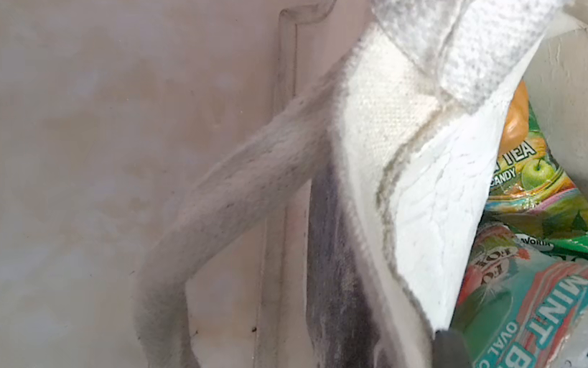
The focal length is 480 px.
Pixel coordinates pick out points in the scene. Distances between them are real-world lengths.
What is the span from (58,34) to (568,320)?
31.2 cm

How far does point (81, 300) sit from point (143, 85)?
115 mm

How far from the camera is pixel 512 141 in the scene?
261 mm

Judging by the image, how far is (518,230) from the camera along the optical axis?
0.887 feet

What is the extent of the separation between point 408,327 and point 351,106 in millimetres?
36

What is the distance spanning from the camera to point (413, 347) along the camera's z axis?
0.268ft

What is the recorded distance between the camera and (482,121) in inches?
3.74

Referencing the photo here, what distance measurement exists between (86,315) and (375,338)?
0.253 m

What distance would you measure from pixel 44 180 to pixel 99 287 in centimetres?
6.2

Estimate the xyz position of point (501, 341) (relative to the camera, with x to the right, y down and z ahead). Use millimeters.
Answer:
(79, 56, 182)

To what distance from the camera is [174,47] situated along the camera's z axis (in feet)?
1.092

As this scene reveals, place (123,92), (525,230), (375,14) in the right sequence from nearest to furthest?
1. (375,14)
2. (525,230)
3. (123,92)

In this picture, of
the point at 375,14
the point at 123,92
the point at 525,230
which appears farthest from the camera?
the point at 123,92

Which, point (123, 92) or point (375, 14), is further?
point (123, 92)

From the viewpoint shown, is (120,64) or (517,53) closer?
(517,53)

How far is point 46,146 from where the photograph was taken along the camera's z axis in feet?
1.026

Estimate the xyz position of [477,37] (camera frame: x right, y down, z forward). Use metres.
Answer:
(0.033, -0.025, 0.080)

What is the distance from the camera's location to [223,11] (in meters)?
0.343

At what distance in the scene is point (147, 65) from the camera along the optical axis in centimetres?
32.9

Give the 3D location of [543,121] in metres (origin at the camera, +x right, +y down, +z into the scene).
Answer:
(0.160, -0.035, 0.284)

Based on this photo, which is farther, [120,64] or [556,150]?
[120,64]

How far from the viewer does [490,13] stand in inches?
3.08

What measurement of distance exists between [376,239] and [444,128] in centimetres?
2.4
